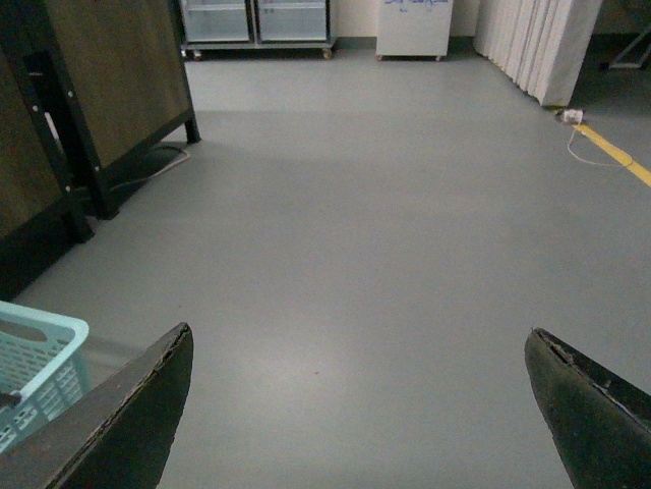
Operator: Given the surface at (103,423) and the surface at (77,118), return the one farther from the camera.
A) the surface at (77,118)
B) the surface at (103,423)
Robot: A
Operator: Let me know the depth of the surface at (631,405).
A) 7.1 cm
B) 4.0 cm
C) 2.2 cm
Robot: A
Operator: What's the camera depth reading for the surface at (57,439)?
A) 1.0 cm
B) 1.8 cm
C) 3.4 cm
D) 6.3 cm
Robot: D
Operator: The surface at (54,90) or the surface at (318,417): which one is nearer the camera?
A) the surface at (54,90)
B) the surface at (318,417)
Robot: B
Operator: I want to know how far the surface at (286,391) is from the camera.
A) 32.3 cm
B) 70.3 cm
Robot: B
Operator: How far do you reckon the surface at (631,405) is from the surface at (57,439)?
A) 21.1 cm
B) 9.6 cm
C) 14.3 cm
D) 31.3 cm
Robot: B
